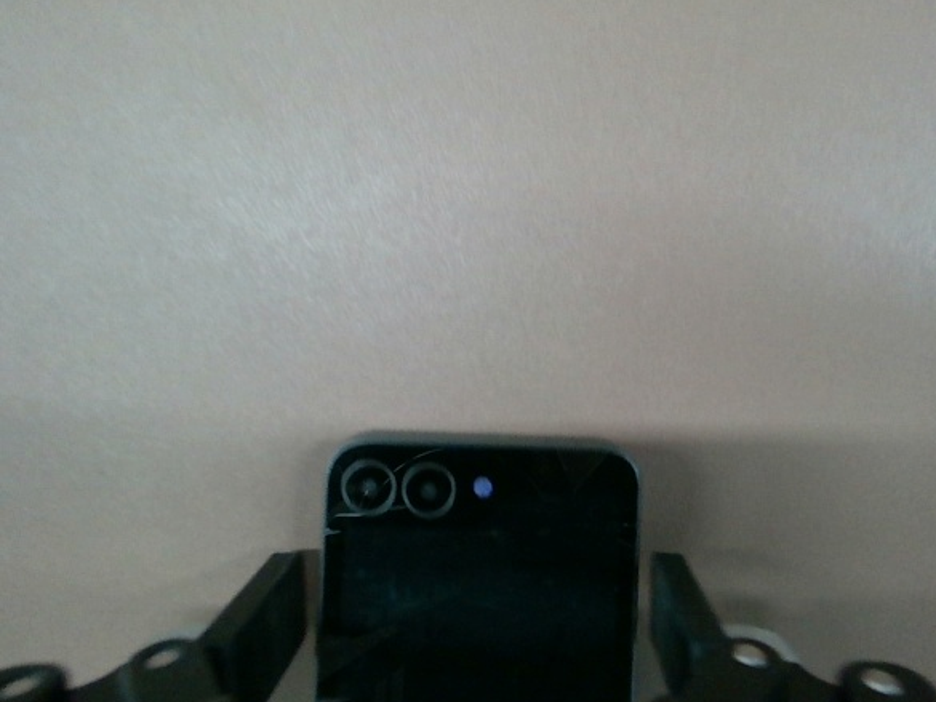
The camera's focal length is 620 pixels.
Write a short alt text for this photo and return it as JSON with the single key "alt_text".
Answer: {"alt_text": "A black phone with two camera lenses lying on a plain beige surface between two dark gripper jaws"}
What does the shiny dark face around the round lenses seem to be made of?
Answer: Glossy black glass
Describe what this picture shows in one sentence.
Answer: A black phone with two round camera lenses rests on a plain beige surface, with a dark gripper jaw on each side of it.
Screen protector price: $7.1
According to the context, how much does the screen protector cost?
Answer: $7.1
